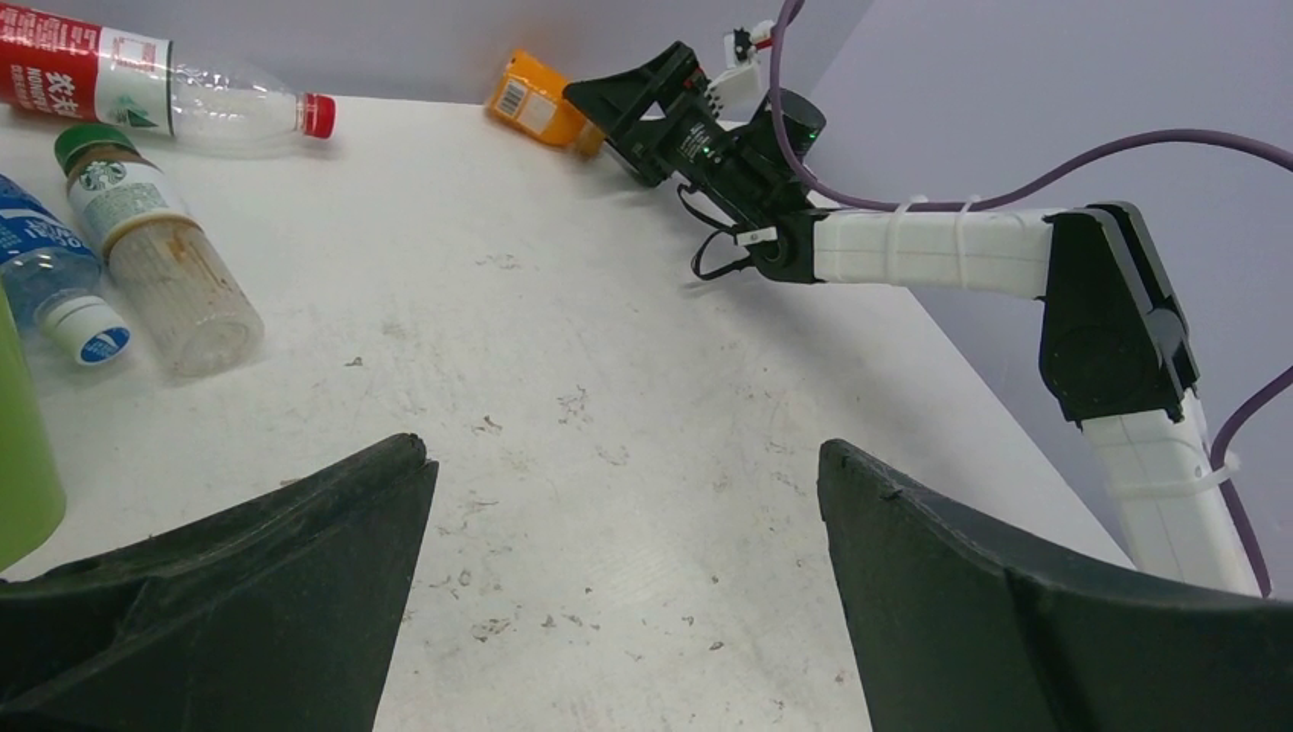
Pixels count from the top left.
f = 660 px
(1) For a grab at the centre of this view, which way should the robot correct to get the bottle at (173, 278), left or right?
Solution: Left
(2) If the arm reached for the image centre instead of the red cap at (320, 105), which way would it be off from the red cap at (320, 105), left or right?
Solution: Right
